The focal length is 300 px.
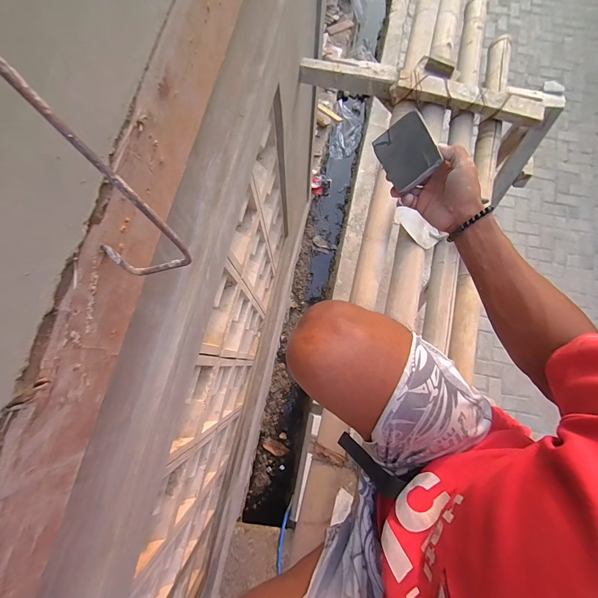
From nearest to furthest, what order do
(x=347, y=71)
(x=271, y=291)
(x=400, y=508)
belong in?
1. (x=400, y=508)
2. (x=347, y=71)
3. (x=271, y=291)

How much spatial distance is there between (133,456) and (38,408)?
0.763ft

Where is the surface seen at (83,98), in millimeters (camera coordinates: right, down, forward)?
(-159, -148, 221)

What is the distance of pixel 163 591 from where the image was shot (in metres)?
0.696

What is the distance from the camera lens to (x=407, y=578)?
0.270 metres

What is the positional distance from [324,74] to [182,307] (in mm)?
870

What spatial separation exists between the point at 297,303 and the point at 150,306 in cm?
200.5

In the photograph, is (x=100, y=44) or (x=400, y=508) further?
(x=400, y=508)

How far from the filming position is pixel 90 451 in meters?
0.323

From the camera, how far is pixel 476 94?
2.445 ft

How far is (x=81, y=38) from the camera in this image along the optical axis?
23.2 cm

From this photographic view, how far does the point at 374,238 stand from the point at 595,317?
2319 millimetres

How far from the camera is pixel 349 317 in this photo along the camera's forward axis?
0.309 m

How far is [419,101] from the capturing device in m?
0.793

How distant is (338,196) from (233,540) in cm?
245.4

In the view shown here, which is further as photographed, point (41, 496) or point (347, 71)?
point (347, 71)

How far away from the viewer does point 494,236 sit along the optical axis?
38.6cm

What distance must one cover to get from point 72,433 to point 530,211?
274.7cm

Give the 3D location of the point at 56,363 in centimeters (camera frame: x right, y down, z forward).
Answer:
(-16.8, 4.5, 20.8)

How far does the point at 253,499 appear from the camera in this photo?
2.002 m

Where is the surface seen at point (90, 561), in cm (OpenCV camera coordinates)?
(-23.7, 29.9, 34.1)

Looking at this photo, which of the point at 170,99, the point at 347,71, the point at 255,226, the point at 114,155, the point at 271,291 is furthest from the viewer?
the point at 271,291

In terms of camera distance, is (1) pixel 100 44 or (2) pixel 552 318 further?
(2) pixel 552 318
